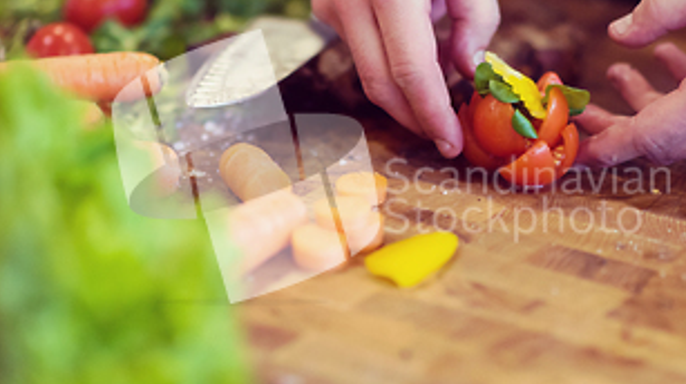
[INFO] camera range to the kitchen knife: 86.4 cm
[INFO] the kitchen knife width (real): 4.1 cm
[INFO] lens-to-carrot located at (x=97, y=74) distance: 83.5 cm
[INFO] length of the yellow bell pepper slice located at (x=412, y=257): 4.9 cm
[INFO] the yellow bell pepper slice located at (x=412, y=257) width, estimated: 2.4 cm
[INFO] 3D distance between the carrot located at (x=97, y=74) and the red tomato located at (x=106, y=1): 20.9 cm
